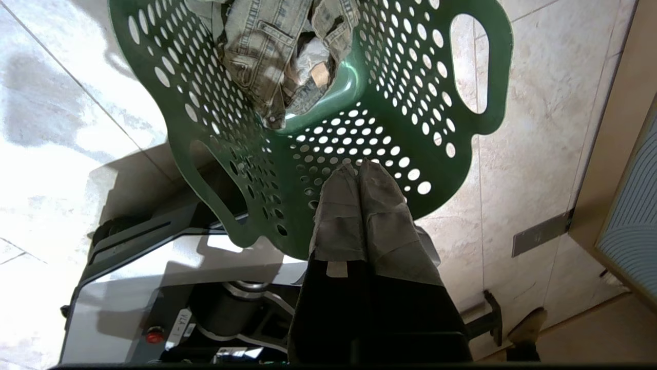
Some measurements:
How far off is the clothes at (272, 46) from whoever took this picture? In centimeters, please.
About 47.8 cm.
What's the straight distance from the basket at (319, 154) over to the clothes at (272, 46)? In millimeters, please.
Close to 197 mm.
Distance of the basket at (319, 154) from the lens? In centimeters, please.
59.4 cm, roughly.
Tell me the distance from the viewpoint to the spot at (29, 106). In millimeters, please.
I'd say 526 mm.
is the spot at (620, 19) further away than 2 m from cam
no
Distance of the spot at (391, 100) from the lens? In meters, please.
0.564 m, roughly.
